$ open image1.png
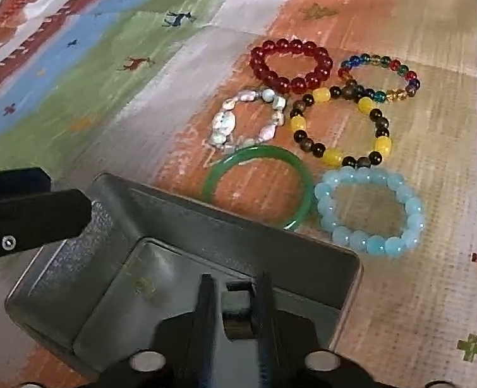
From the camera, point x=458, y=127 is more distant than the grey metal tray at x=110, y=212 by 1.9 in.
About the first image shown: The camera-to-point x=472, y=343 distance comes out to 6.6 in.
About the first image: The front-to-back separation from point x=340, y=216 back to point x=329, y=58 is 3.3 in.
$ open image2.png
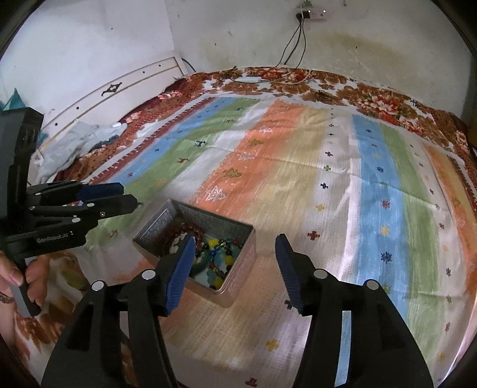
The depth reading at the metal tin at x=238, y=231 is 9.0 in.
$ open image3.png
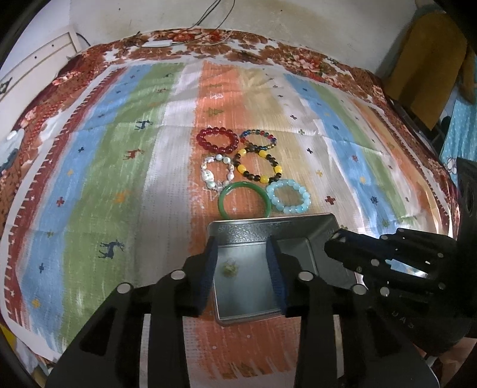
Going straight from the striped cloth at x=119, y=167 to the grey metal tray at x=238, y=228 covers 8.5 in.
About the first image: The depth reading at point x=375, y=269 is 8.2 in.
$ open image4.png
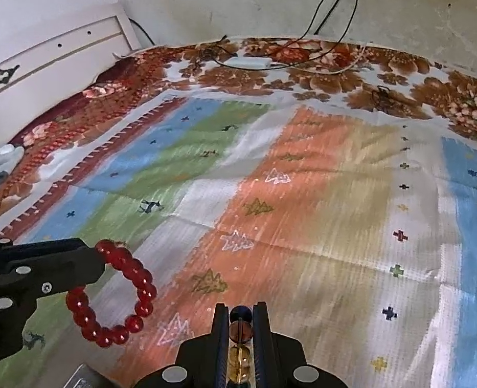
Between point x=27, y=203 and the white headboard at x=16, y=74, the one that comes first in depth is point x=27, y=203.
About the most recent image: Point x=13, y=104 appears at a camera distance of 30.1 in.
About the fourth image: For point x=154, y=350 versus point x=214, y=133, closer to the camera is point x=154, y=350.
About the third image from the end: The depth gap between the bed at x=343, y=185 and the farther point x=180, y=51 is 26.8 in.
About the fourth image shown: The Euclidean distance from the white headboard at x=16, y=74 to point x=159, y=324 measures 37.6 in.
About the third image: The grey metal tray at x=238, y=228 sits 6.9 in from the camera.
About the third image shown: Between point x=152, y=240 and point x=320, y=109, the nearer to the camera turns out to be point x=152, y=240.
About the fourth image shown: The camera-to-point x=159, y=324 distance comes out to 11.1 in.
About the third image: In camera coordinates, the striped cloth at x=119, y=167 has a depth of 9.5 in.
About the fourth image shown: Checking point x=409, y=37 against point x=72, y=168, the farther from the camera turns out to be point x=409, y=37.
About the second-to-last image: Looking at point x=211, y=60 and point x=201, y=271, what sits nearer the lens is point x=201, y=271.
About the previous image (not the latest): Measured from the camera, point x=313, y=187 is 11.8 in away.
